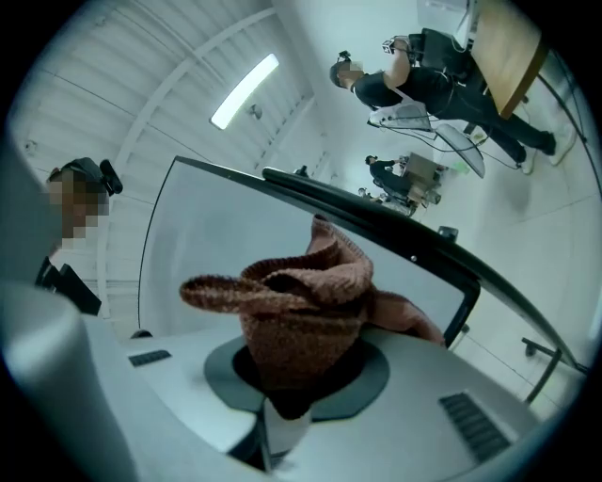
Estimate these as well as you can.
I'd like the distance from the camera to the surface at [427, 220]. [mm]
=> Roughly 2087 mm.
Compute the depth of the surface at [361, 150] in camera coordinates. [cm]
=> Approximately 289.4 cm.
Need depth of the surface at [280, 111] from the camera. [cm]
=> Roughly 184.0 cm.
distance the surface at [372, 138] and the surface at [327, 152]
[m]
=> 1.520 m or so.
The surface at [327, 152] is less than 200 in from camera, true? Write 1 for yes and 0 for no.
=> 1
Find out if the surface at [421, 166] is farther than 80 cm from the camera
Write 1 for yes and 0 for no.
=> 1
